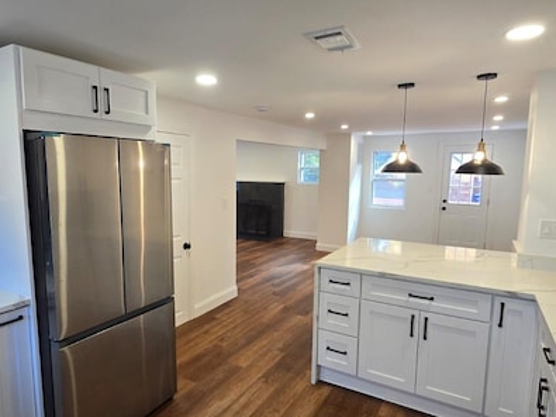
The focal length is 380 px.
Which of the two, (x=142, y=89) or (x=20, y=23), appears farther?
(x=142, y=89)

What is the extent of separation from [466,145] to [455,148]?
0.61 feet

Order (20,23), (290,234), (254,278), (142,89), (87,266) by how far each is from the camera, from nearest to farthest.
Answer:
(20,23), (87,266), (142,89), (254,278), (290,234)

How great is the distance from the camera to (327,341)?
2782mm

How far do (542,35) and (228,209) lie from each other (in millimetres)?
3188

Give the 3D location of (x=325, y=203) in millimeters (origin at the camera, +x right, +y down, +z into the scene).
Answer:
(870, -91, 7176)

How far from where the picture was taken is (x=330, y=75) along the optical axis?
2.61 m

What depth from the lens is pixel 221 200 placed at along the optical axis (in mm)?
4236

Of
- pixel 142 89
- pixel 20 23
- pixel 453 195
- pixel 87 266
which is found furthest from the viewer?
pixel 453 195

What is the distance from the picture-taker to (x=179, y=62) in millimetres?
2294

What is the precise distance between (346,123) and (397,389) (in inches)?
141

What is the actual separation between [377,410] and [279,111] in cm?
295

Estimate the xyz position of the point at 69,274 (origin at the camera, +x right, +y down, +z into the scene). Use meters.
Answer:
(-1.05, 0.33, 1.88)

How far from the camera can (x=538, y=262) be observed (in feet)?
8.69

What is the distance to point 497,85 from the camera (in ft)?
9.69

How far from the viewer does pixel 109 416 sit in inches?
83.6

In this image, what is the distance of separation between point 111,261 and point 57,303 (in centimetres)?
33

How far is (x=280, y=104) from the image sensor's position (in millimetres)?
3728

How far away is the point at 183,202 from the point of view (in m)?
3.67

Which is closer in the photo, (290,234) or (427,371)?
(427,371)

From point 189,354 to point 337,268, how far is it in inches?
61.0

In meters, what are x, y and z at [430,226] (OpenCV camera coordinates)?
(2.88, 0.34, 7.45)
